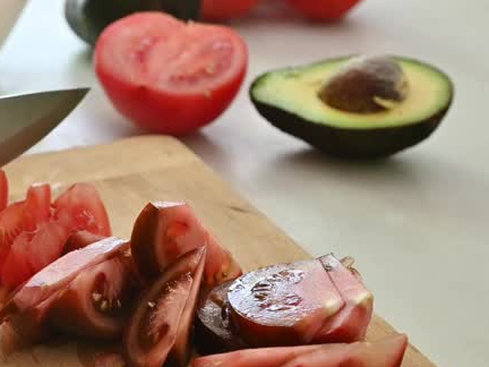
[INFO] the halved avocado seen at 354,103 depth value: 854 mm
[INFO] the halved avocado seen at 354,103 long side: 105 mm
